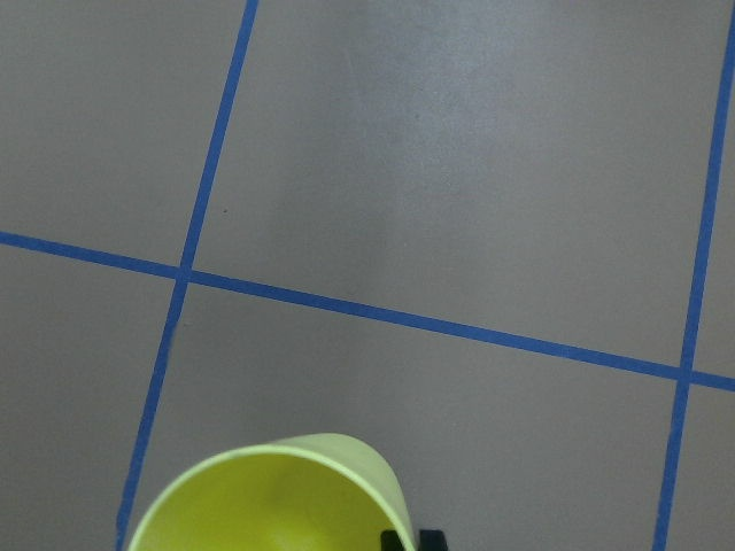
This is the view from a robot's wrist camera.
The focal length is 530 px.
the spot at x=83, y=82 z-depth: 0.44 metres.
distance from camera to the spot at x=177, y=361: 0.41 metres.
the spot at x=509, y=86 / the spot at x=722, y=243 distance: 0.21 metres.
sensor-to-spot at x=394, y=464 distance: 0.41 metres.
estimated depth of the spot at x=509, y=86: 0.44 metres.
distance between the spot at x=39, y=250 and the spot at x=606, y=184: 0.46 metres.
depth of the spot at x=722, y=243: 0.42 metres.
Euclidean distance the spot at x=394, y=464 to the spot at x=177, y=361: 0.19 metres.
